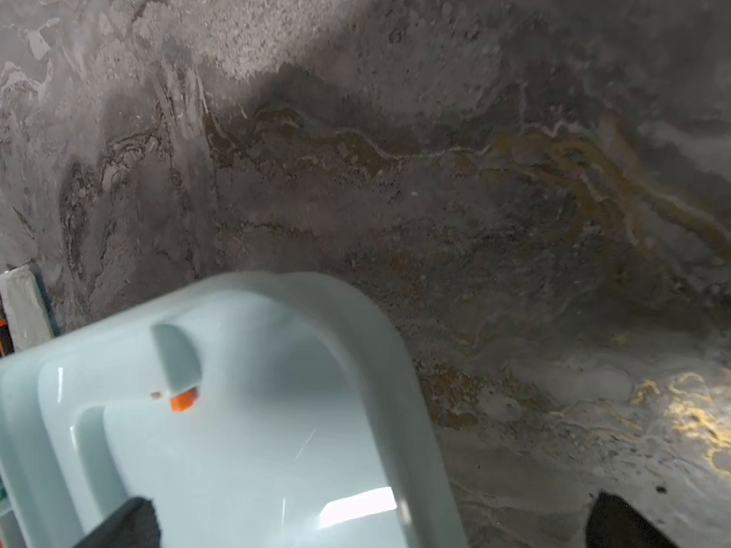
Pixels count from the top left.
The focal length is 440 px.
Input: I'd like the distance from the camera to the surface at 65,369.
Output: 0.148 m
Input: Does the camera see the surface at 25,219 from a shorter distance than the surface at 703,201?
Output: no
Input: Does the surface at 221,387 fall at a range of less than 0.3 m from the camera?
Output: yes
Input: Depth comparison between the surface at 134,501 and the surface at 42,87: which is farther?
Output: the surface at 42,87
